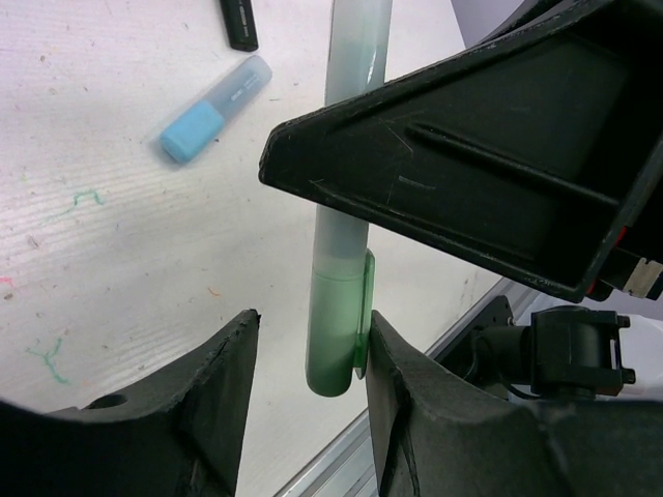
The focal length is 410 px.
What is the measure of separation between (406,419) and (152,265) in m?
0.220

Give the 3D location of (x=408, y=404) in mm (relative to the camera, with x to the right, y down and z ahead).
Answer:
(12, 27, 71)

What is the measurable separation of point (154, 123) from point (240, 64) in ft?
0.310

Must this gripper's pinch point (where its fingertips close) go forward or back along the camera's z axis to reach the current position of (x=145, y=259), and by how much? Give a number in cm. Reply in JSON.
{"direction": "forward", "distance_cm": 9.8}

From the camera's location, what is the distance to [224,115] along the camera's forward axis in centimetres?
28.1

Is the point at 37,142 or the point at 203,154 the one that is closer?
the point at 37,142

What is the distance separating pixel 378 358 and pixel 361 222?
0.036m

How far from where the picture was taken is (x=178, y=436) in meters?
0.064

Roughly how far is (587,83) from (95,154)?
247 millimetres

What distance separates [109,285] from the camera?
23.0 cm

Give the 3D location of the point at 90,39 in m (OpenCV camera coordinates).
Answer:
(-0.151, -0.129, 0.243)

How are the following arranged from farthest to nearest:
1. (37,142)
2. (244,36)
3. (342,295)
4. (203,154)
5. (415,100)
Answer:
(244,36)
(203,154)
(37,142)
(342,295)
(415,100)

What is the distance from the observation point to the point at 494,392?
431 mm

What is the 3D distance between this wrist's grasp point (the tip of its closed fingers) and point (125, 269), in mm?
148

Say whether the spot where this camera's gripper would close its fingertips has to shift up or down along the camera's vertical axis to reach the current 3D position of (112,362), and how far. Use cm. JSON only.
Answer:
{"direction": "down", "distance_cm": 3.8}

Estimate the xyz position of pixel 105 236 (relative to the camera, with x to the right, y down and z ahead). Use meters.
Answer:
(-0.135, -0.009, 0.232)

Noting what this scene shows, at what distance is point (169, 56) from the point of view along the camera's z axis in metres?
0.276

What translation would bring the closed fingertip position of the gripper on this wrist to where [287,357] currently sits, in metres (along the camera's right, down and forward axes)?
(-0.030, 0.055, 0.155)

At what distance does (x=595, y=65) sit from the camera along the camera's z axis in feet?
0.292

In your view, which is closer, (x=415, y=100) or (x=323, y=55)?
(x=415, y=100)

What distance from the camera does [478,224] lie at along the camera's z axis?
0.098m

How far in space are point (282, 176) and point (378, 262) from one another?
301 millimetres

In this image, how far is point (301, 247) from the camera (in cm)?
32.9

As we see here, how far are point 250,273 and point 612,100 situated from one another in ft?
0.801

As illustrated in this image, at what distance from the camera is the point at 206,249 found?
10.78 inches

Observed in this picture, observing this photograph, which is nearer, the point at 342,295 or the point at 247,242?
the point at 342,295

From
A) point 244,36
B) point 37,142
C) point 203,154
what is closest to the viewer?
point 37,142
